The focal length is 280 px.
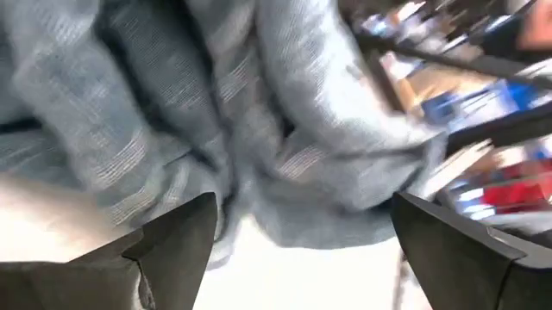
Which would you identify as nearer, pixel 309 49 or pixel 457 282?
pixel 457 282

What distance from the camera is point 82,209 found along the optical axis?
0.123m

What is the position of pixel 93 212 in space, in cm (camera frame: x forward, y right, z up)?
(12.6, -8.4, -2.5)

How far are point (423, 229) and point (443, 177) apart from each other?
0.417 meters

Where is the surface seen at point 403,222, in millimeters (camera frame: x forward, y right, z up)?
(97, 43, -23)

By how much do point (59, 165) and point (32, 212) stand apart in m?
0.020

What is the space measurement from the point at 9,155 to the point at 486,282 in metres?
0.161

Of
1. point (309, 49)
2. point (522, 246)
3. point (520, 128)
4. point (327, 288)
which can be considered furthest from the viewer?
point (520, 128)

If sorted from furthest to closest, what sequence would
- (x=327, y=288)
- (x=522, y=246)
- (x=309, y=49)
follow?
(x=327, y=288)
(x=309, y=49)
(x=522, y=246)

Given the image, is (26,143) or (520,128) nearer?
(26,143)

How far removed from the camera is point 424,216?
0.279ft

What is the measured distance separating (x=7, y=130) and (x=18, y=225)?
38 mm

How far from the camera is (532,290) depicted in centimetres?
5.3

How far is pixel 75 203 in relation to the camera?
0.122 m

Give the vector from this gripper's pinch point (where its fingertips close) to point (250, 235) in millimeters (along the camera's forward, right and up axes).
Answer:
(78, -29, -33)

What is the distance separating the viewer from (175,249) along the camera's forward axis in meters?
0.073

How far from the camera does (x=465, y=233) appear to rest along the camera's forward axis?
7.0 cm

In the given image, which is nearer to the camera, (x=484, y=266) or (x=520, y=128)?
(x=484, y=266)

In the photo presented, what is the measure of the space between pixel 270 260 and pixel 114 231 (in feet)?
0.336

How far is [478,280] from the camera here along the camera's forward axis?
66 millimetres

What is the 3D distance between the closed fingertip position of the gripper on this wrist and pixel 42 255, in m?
0.106

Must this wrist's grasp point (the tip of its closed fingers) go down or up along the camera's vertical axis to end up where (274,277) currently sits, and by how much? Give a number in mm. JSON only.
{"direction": "down", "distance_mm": 64}

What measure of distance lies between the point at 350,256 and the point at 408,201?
197mm

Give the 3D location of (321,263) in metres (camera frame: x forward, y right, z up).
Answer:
(0.234, 0.036, -0.089)

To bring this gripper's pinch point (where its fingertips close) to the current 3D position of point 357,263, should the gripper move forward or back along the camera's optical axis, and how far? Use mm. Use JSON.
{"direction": "forward", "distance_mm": 168}

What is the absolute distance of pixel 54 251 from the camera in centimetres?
11.3

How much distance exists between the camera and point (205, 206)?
94 mm
